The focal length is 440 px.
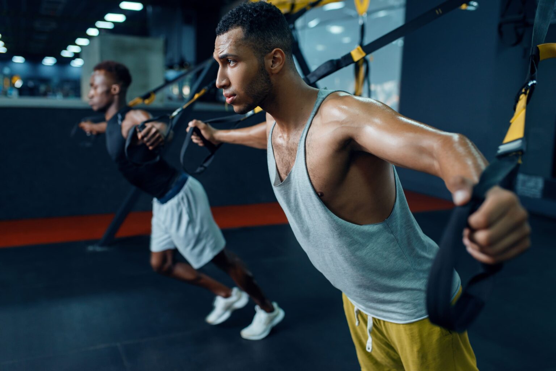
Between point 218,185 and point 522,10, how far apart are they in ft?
13.2

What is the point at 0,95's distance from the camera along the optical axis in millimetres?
8469

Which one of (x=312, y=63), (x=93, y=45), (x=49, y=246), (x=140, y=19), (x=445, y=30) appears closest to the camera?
(x=49, y=246)

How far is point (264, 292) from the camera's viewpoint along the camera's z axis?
299 centimetres

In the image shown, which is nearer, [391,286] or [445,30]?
[391,286]

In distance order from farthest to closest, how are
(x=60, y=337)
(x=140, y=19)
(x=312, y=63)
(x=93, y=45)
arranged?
(x=140, y=19), (x=312, y=63), (x=93, y=45), (x=60, y=337)

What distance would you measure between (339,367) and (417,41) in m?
5.45

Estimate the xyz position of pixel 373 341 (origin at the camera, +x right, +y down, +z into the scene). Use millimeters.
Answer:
(274, 447, 1269)

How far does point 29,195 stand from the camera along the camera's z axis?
4.63 m

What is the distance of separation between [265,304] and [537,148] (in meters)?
4.38

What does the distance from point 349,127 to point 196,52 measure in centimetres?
1073

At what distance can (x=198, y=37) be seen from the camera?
1087 cm

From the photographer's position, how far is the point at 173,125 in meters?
3.38

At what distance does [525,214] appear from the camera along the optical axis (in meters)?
0.52

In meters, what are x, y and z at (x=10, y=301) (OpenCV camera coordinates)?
(-1.67, 0.72, 2.76)

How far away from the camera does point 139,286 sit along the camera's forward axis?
9.96 ft

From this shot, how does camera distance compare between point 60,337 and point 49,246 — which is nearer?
point 60,337

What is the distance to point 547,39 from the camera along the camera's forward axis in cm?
200

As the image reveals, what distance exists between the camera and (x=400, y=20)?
653 cm

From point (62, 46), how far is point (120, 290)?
70.5ft

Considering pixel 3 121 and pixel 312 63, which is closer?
pixel 3 121

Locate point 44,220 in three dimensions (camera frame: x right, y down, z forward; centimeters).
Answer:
(-245, 37, 465)

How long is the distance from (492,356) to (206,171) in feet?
12.2
